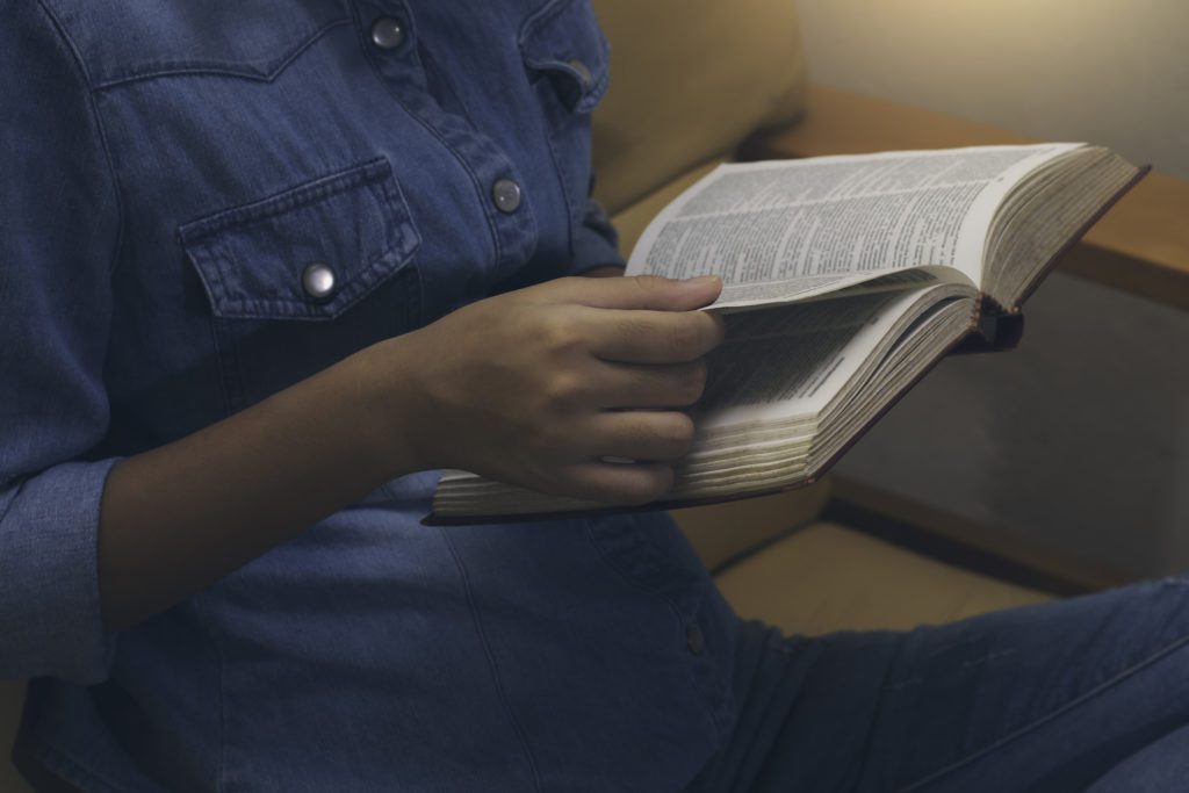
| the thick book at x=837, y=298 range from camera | 28.2 inches. |
